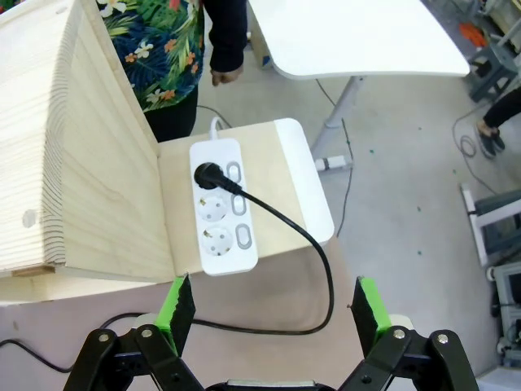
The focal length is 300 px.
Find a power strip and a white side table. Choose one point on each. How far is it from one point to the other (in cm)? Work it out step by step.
Power strip: pixel (222, 219), depth ≈ 35.5 cm
White side table: pixel (357, 37), depth ≈ 62.9 cm
Offset across the image ≈ 52.0 cm
Depth offset = 62.9 - 35.5 = 27.4 cm
Straight-line distance = √(offset across the image² + depth offset²) = √(52.0² + 27.4²) = 58.8 cm
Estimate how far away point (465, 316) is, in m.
1.287
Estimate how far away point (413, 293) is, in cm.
131.1
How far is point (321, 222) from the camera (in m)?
0.409
